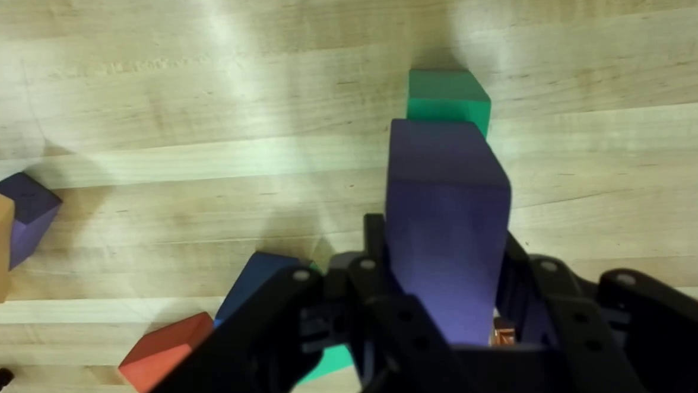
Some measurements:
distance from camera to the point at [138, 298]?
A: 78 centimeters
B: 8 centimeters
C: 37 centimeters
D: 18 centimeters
C: 37 centimeters
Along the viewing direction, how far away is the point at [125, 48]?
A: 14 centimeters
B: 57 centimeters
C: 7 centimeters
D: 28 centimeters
D: 28 centimeters
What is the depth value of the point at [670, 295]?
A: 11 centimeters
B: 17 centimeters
A: 11 centimeters
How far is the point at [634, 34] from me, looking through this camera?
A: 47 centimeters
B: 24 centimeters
B: 24 centimeters
